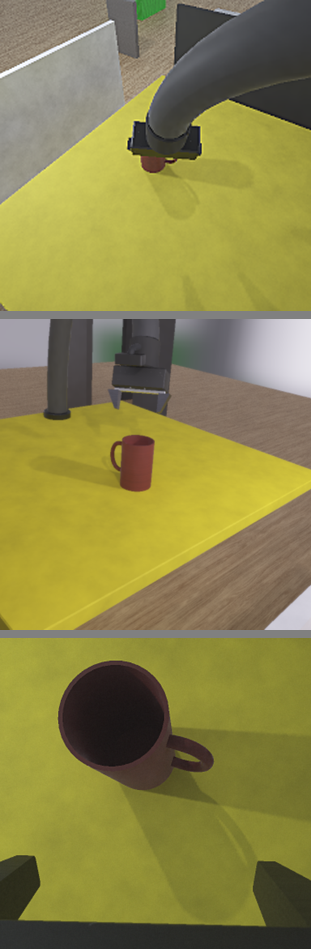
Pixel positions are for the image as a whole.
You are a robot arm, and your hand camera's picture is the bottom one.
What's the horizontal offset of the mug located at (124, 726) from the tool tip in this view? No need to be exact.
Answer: Left: 38 mm
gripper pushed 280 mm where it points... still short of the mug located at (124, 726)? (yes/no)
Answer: No
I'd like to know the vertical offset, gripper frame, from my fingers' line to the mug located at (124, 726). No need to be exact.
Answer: Up: 57 mm
